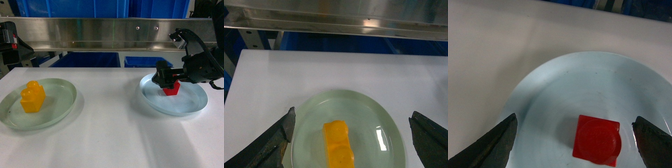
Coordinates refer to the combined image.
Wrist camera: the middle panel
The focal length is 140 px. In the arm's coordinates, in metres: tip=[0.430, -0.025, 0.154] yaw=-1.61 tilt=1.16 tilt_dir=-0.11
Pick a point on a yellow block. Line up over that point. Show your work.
Yellow block: at (339, 146)
Where the gripper would land: (336, 146)
Offset right in the picture ≈ 0.003 m
Offset up in the picture ≈ 0.001 m
Picture right, in the arm's axes = (cos(yaw), sin(yaw)) = (cos(-1.61), sin(-1.61)) = (-0.039, -0.999)
Picture up, in the arm's axes = (-sin(yaw), cos(yaw)) = (0.999, -0.039)
Move = offset right * picture right + offset up * picture up = 0.003 * (-0.039, -0.999) + 0.001 * (0.999, -0.039) = (0.001, -0.003) m
Goal = tip + move = (0.430, -0.025) + (0.001, -0.003) = (0.431, -0.028) m
Length of the move = sqrt(0.001^2 + (-0.003)^2) = 0.003 m
Lined up to begin with (within 0.02 m)? 0.003 < 0.02, so yes
